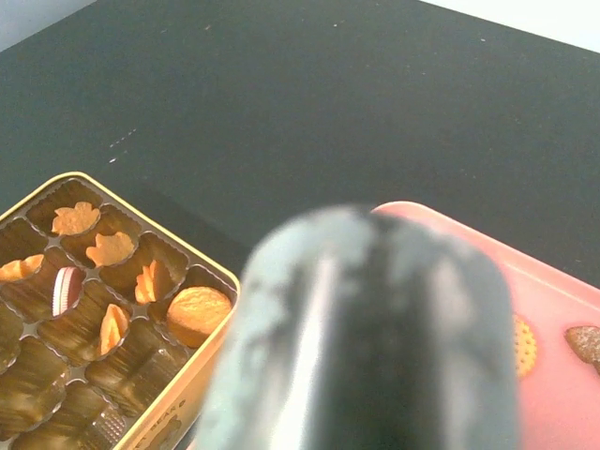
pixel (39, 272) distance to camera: 27 centimetres
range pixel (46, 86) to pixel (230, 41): 21 centimetres
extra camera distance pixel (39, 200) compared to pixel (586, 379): 6 centimetres
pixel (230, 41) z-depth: 48 centimetres
